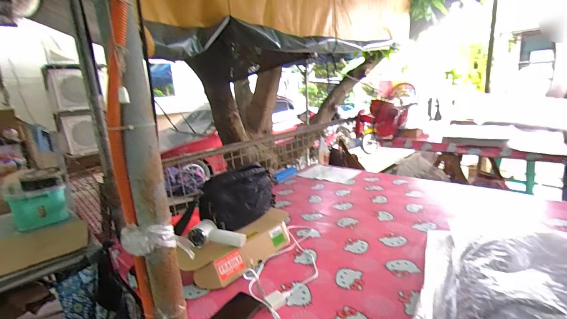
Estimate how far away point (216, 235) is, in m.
0.788
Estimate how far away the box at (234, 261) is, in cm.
82.8
